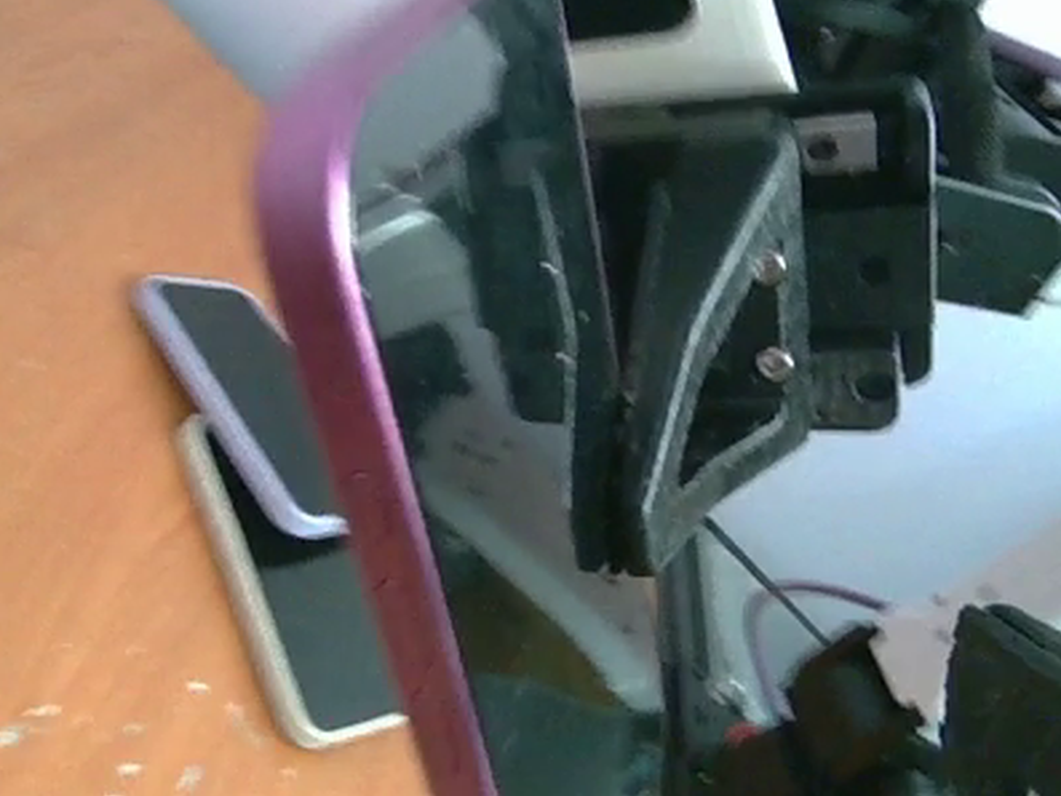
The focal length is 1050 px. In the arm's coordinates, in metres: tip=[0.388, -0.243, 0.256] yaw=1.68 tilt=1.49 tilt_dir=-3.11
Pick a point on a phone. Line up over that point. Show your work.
Phone: pixel (396, 532)
Spot straight below the gripper: (452, 674)
Gap right in the image ≈ -0.014 m
Gap up in the image ≈ 0.004 m
Image right, in the arm's axes = (cos(yaw), sin(yaw)) = (cos(1.68), sin(1.68)) = (-0.109, 0.994)
Image up, in the arm's axes = (-sin(yaw), cos(yaw)) = (-0.994, -0.109)
Move = gap right × image right + gap up × image up = -0.014 × (-0.109, 0.994) + 0.004 × (-0.994, -0.109) = (-0.002, -0.014) m
New position = tip + move = (0.388, -0.243) + (-0.002, -0.014) = (0.386, -0.257) m
Distance to move = √((-0.002)² + (-0.014)²) = 0.014 m
Lined up already (within 0.02 m)? 0.014 < 0.02, so yes
